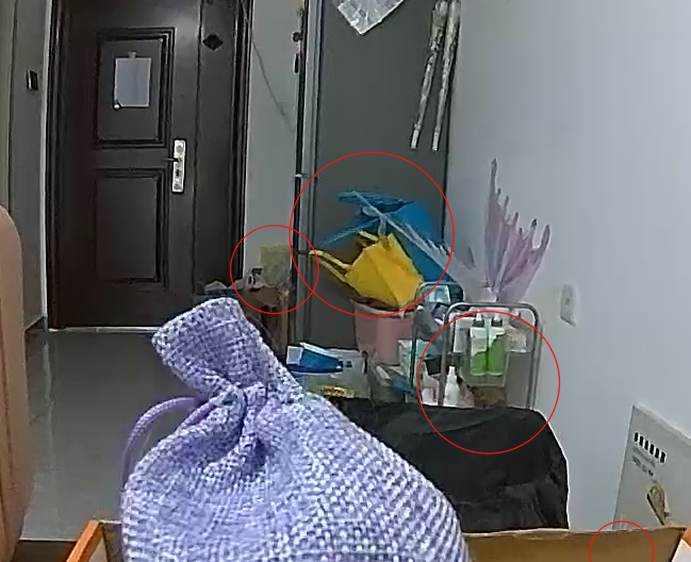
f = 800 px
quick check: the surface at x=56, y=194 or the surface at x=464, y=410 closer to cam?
The surface at x=464, y=410.

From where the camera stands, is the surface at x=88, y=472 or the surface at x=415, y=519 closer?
The surface at x=415, y=519.

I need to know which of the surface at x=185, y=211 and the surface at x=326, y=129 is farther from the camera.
The surface at x=185, y=211.

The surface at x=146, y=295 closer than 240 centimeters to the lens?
No.

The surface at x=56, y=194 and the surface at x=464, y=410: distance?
381 centimeters.

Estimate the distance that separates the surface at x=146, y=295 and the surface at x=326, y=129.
216 centimeters.

